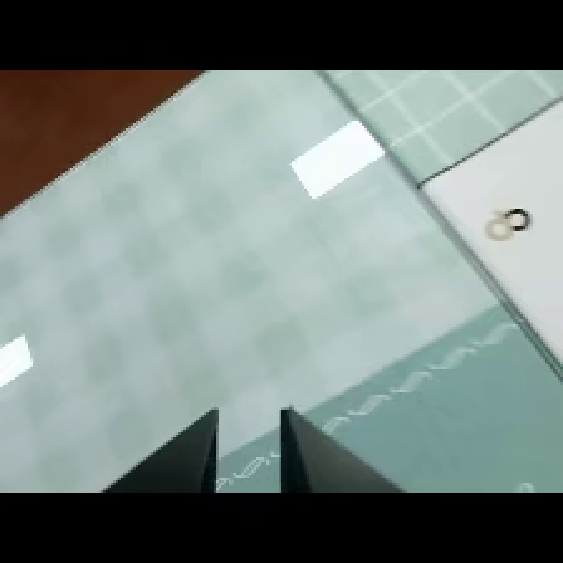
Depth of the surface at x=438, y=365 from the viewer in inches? 16.8 in
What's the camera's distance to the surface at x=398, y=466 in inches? 16.1 in
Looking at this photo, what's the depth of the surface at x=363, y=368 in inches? 17.5 in
